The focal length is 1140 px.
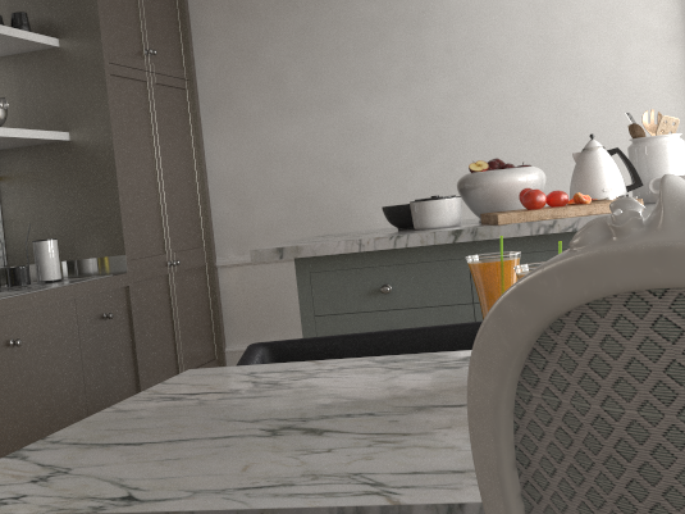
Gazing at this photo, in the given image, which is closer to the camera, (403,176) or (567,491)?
(567,491)

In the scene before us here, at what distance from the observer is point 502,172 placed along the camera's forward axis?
3.47 meters

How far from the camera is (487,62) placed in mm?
5082

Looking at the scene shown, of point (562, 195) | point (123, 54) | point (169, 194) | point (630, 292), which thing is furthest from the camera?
point (169, 194)

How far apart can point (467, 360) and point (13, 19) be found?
10.3 feet

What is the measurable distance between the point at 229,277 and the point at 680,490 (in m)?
4.95

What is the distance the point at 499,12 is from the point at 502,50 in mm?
170

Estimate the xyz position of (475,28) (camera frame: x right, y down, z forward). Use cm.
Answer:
(59, -102, 508)

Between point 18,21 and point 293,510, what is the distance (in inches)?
145

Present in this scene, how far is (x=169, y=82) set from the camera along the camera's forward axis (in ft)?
16.7

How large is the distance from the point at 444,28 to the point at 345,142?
682 mm

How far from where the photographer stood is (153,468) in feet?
3.86

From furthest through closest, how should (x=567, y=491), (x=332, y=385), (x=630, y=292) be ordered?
(x=332, y=385) → (x=567, y=491) → (x=630, y=292)

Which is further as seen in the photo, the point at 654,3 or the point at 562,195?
the point at 654,3

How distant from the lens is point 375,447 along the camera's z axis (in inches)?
46.1

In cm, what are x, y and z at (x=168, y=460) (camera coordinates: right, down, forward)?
(-19, 22, 121)

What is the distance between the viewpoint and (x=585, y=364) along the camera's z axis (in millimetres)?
539

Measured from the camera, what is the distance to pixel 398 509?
952mm

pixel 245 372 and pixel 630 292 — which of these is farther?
pixel 245 372

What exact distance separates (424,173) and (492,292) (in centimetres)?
375

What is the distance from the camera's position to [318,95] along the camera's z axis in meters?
5.26

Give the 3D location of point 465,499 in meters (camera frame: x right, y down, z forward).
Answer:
(0.10, 0.20, 0.95)

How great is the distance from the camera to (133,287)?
175 inches
